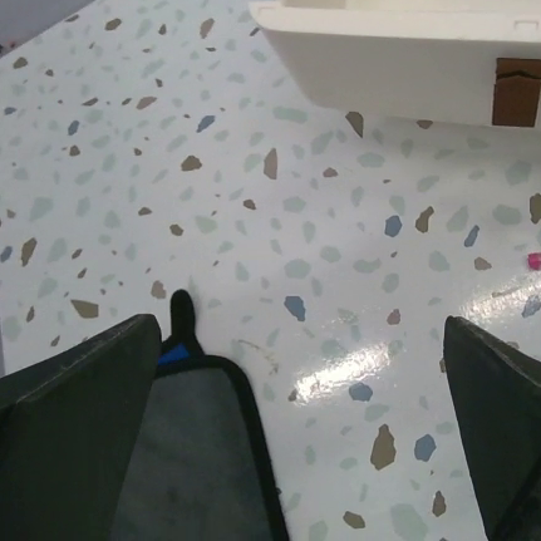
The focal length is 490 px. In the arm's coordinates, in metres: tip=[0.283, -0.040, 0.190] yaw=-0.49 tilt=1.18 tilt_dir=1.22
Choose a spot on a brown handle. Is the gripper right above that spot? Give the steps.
Brown handle: at (517, 77)
Where the gripper would land: (399, 367)
Gap right in the image ≈ 0.078 m
Gap up in the image ≈ 0.112 m
Image right, in the arm's axes = (cos(yaw), sin(yaw)) = (cos(-0.49), sin(-0.49)) = (0.882, -0.471)
Image up, in the arm's axes = (-sin(yaw), cos(yaw)) = (0.471, 0.882)
Move = gap right × image right + gap up × image up = 0.078 × (0.882, -0.471) + 0.112 × (0.471, 0.882) = (0.122, 0.062) m
Goal = tip + move = (0.283, -0.040) + (0.122, 0.062) = (0.405, 0.022) m
Length of the move = √(0.122² + 0.062²) = 0.137 m
Lined up (within 0.02 m)? 0.137 ≥ 0.02, so no
